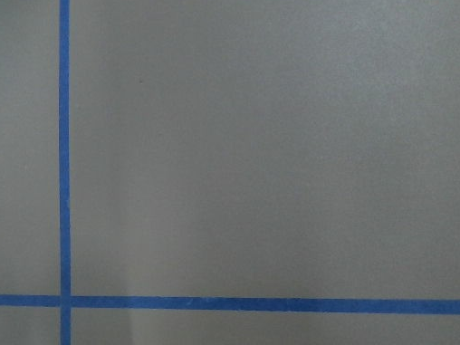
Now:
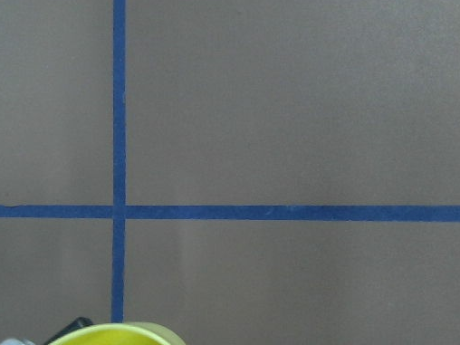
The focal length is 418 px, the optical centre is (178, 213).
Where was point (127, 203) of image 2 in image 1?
[72, 294]
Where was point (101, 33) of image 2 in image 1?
[49, 147]
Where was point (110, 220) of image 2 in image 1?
[58, 308]
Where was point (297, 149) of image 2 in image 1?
[210, 249]
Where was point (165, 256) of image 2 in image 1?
[104, 341]
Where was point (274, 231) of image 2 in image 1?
[193, 319]
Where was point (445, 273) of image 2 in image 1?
out of view
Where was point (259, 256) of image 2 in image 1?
[182, 341]
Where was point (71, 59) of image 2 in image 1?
[25, 168]
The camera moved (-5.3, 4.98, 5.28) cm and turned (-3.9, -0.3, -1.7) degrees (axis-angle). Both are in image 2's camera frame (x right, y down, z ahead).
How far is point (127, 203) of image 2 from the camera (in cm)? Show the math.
Same point in image 1: (72, 294)
Lens distortion: small
With the camera's turn undone = (72, 294) rotated by (3.9, 0.3, 1.7) degrees = (74, 262)
Disparity in y = 262 - 203 = 59 px
Pixels from centre = 262 - 213 = 49 px
Depth = (focal length * move down - pixels from centre * move ahead) / disparity = (418 * 4.98 - 49 * 5.28) / 59 = (2081.64 - 258.72) / 59 = 1822.92 / 59 = 30.9 cm
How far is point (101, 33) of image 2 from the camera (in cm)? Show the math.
Same point in image 1: (49, 147)
Lens distortion: small
With the camera's turn undone = (49, 147) rotated by (3.9, 0.3, 1.7) degrees = (52, 114)
Disparity in y = 114 - 33 = 81 px
Pixels from centre = 114 - 213 = -99 px
Depth = (focal length * move down - pixels from centre * move ahead) / disparity = (418 * 4.98 - (-99) * 5.28) / 81 = (2081.64 - (-522.72)) / 81 = 2604.36 / 81 = 32.2 cm
